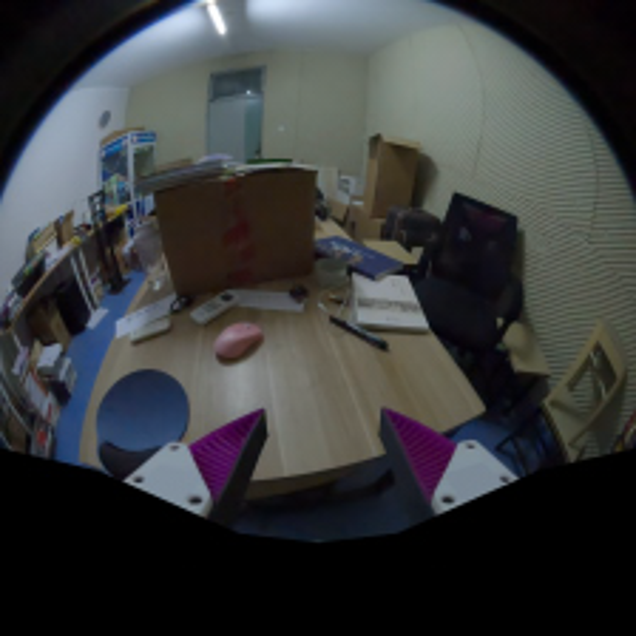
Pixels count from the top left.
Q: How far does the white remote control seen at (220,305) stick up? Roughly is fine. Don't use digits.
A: two centimetres
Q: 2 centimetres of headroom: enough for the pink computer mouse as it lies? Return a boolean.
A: false
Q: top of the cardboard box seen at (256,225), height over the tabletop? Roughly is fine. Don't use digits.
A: thirty centimetres
